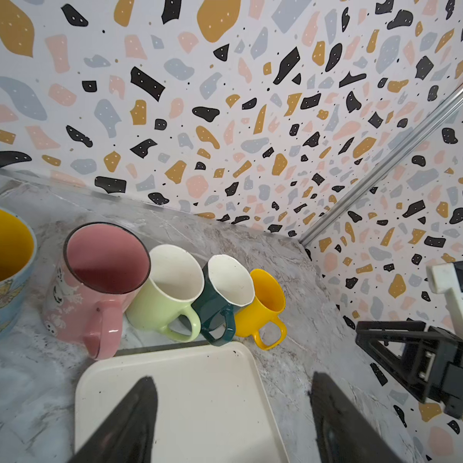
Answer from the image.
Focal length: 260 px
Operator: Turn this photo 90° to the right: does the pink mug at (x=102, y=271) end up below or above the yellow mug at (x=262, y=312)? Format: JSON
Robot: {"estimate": "above"}
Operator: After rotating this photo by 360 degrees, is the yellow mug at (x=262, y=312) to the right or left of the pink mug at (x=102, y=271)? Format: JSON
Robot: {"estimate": "right"}
